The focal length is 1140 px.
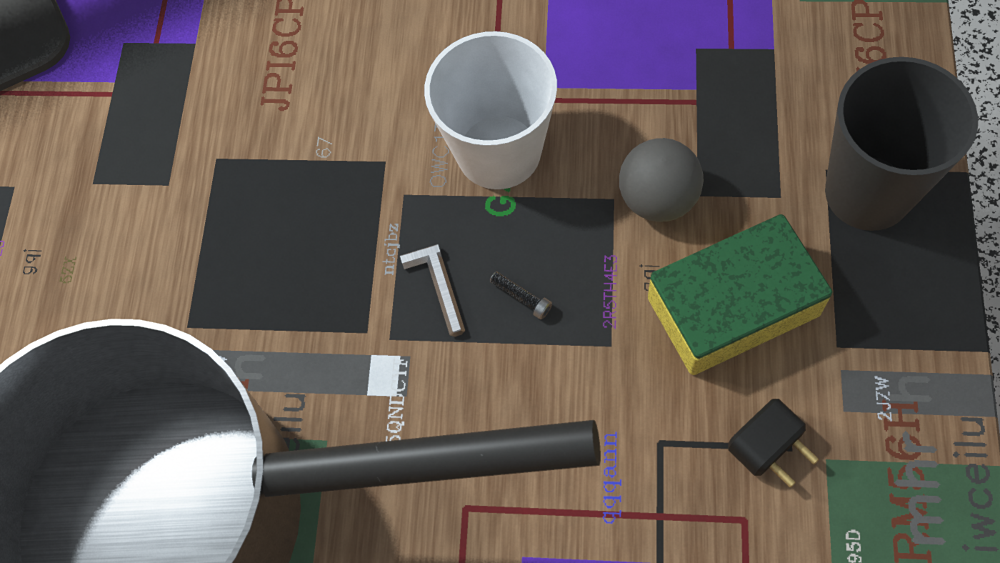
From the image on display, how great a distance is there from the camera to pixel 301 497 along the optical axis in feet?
2.151

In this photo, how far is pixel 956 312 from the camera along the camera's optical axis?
0.674 meters

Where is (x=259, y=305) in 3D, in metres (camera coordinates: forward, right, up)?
(0.704, -0.149, -0.015)

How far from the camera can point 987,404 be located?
651mm

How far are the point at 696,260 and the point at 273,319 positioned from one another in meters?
0.259

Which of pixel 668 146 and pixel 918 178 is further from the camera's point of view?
pixel 668 146

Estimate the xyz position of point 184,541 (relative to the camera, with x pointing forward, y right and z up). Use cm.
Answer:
(64.6, -17.9, -14.7)

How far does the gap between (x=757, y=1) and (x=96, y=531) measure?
0.536m

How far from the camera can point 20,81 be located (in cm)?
77.8

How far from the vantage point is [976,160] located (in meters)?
1.624

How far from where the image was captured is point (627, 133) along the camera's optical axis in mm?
736

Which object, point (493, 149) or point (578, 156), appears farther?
point (578, 156)

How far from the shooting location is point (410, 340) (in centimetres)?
68.9

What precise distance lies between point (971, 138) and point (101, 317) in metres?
0.521

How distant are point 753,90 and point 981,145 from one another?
103.6 centimetres

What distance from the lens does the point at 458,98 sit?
2.332 ft

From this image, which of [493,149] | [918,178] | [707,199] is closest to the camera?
[918,178]
